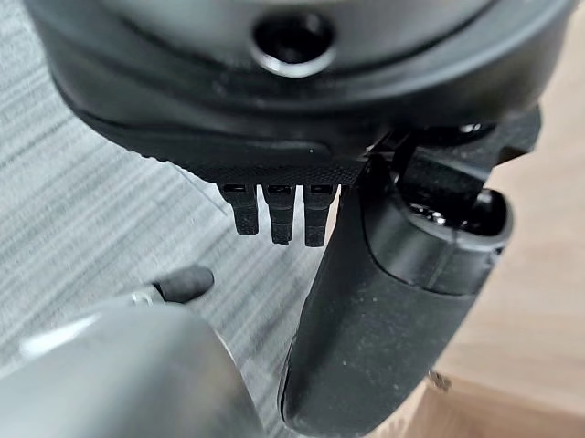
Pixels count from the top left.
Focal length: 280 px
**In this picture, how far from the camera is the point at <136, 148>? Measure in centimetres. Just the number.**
6.3

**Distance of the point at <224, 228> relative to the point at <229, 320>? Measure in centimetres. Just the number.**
19.9

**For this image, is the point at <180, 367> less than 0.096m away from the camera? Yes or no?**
No

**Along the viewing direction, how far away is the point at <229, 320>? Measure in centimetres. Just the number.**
59.0

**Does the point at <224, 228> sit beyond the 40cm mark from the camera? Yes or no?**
Yes

